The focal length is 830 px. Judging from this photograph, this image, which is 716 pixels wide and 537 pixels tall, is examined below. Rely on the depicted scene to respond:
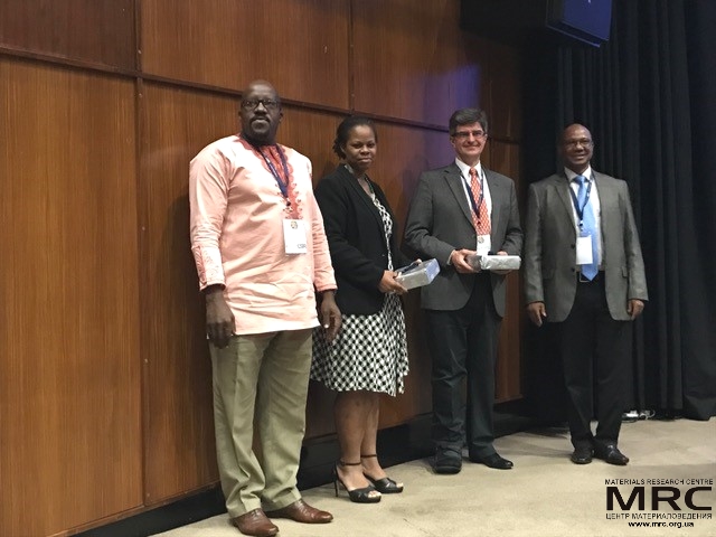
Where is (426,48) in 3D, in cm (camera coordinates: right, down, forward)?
(32, -102, 384)

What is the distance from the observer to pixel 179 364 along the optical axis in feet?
9.12

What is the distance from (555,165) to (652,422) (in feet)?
4.98

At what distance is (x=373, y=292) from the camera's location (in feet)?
10.0

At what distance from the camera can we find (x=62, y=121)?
2.43 meters

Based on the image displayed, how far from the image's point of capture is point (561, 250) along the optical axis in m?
3.66

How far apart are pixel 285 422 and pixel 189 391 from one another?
1.13 ft

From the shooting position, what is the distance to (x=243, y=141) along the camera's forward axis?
2.75 meters

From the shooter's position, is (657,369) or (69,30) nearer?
(69,30)

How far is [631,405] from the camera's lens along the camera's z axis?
457 centimetres

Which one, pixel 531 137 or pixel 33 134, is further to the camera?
pixel 531 137

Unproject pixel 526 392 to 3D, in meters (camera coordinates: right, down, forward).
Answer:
(0.88, 0.65, 4.35)

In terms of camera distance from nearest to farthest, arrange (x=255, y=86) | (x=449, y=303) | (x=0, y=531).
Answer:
(x=0, y=531)
(x=255, y=86)
(x=449, y=303)

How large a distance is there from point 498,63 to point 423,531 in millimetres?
2503

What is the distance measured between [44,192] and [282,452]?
3.79 feet

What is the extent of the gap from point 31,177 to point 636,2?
3.53 m

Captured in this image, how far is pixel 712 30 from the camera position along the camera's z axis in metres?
4.66

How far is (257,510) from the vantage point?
2.71m

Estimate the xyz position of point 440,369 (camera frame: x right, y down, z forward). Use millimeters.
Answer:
(346, 426, 3486)

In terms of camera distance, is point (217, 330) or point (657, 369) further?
point (657, 369)

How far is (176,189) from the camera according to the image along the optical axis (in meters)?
2.78

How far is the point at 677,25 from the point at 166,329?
3.45m

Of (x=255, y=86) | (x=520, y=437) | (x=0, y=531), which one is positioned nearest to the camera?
(x=0, y=531)
